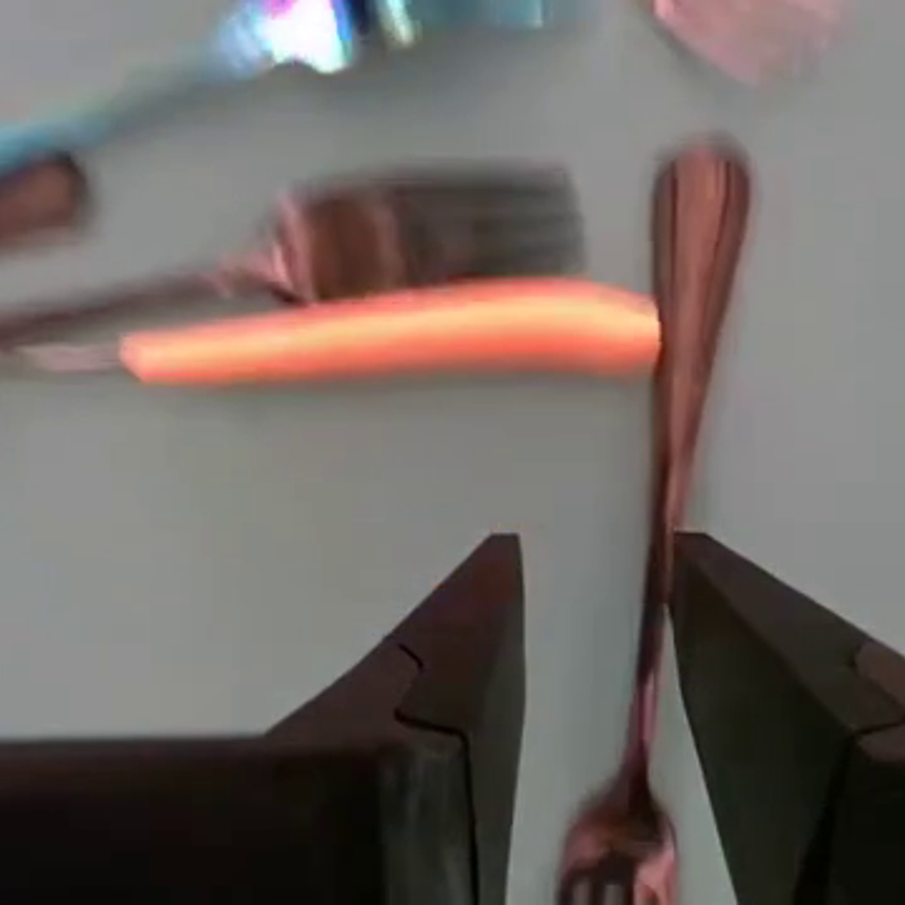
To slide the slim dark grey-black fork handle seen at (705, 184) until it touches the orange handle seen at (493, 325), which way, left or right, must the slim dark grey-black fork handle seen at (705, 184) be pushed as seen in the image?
left
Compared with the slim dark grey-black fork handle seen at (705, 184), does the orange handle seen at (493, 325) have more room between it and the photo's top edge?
yes
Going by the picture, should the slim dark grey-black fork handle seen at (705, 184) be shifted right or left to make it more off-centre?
right
